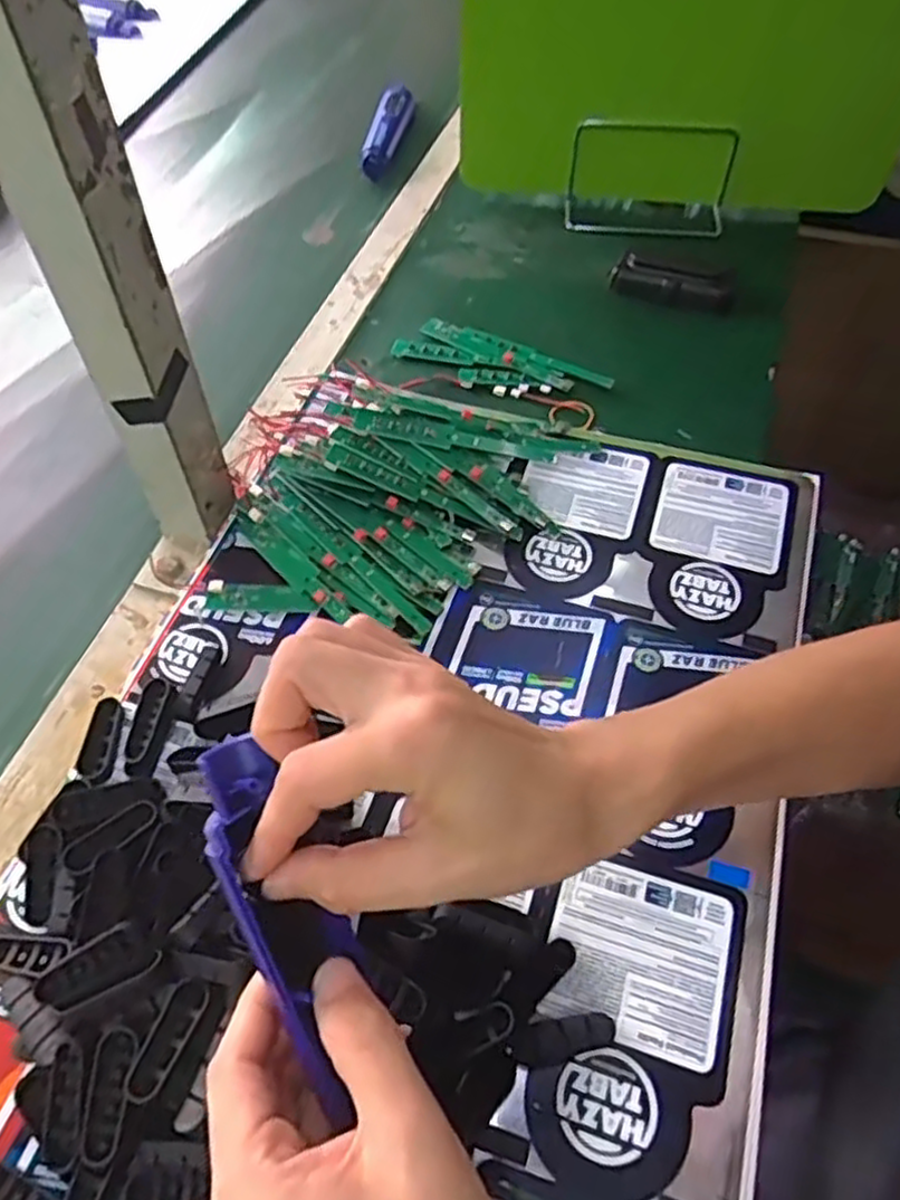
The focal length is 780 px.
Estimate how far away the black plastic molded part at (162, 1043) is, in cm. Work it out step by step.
Opposite edges: (201, 984), (130, 1102)
Actual size ≈ 5.9 cm
Size in pixels = sqrt((201 - 130)^2 + (1102 - 984)^2) = 138 px
Distance = focal length * actual size / size in pixels = 780 * 5.9 / 138 = 33.3 cm
